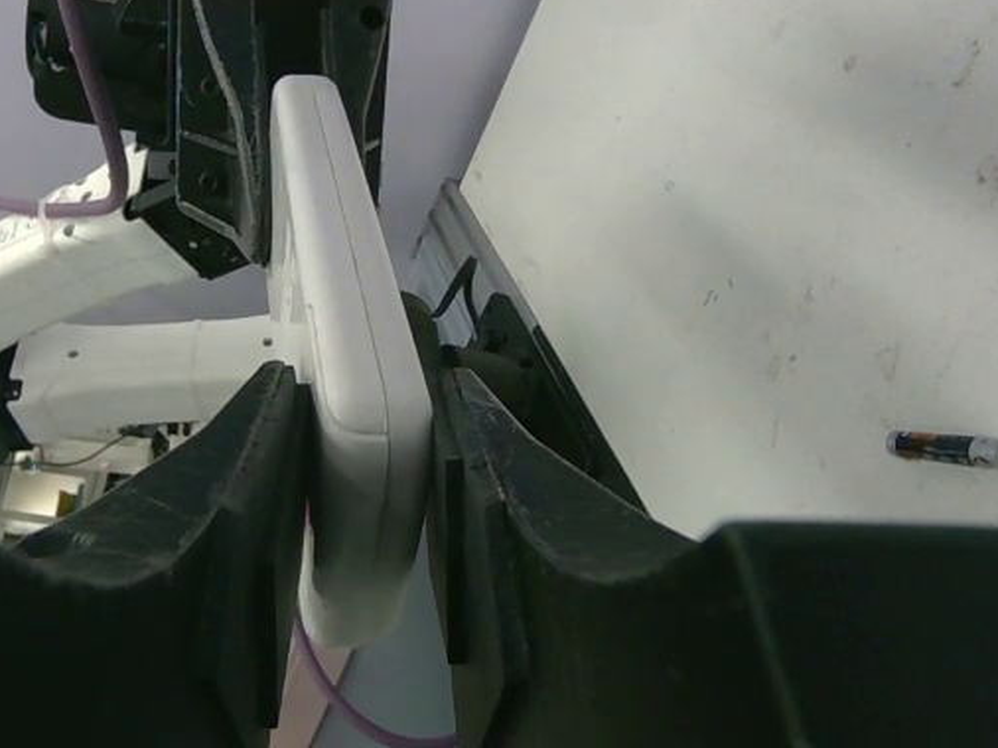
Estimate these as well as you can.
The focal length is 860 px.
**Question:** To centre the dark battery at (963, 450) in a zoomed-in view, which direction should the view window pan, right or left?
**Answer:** right

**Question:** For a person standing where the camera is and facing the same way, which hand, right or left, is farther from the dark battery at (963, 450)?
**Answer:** left

